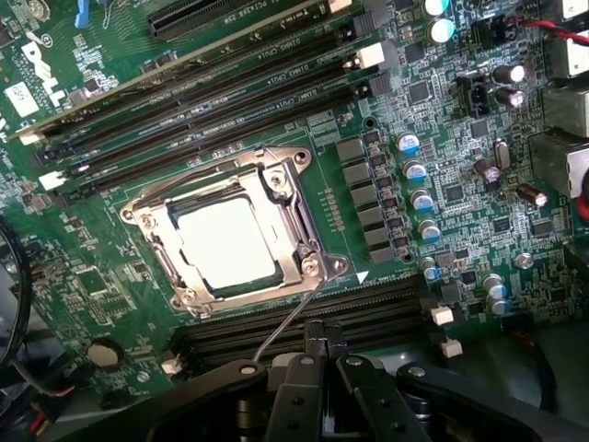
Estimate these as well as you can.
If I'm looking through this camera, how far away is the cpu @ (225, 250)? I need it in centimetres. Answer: 17.7 centimeters
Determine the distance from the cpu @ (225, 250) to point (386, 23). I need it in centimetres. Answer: 11.9 centimeters
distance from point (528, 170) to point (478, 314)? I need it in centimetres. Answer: 7.6 centimeters
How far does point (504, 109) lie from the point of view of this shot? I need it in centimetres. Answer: 14.2 centimeters
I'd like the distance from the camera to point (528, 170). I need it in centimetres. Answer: 15.0 centimeters
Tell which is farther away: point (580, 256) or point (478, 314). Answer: Point (478, 314)
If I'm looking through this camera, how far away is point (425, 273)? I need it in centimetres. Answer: 16.7 centimeters
